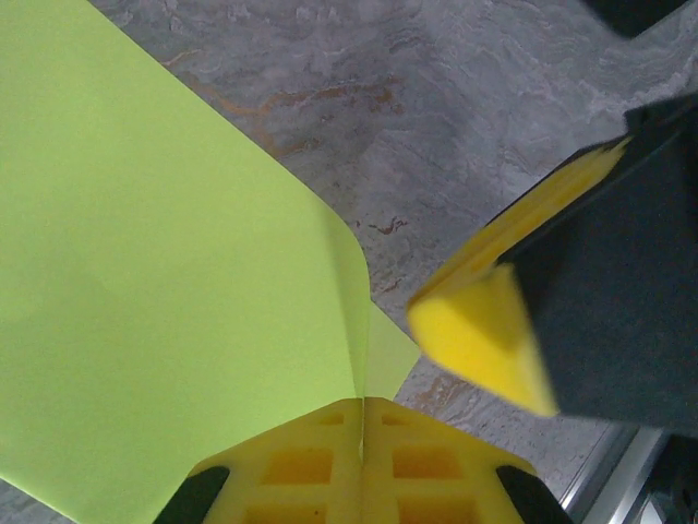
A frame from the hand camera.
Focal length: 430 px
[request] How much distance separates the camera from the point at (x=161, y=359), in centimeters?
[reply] 11.9 centimeters
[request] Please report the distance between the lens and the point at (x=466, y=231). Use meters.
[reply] 0.175 meters
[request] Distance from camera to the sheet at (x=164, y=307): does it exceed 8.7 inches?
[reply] no
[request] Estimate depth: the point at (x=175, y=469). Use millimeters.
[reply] 119 millimeters
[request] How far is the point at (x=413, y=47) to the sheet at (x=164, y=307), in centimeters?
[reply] 13.2 centimeters
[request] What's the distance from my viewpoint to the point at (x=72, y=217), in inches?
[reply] 4.4 inches
